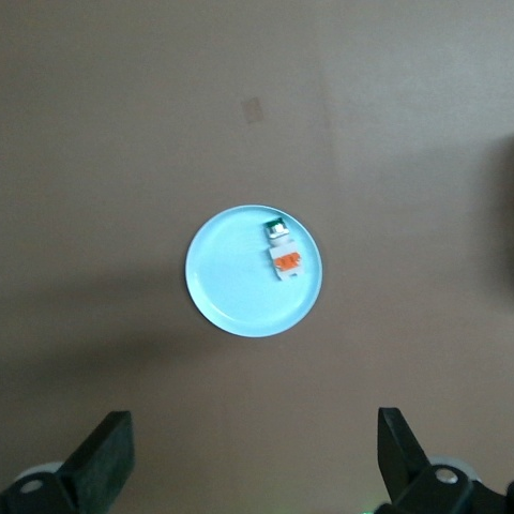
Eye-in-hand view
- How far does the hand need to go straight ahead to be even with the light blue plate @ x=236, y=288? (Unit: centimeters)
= 41.7
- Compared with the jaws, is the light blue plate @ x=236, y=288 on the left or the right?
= left
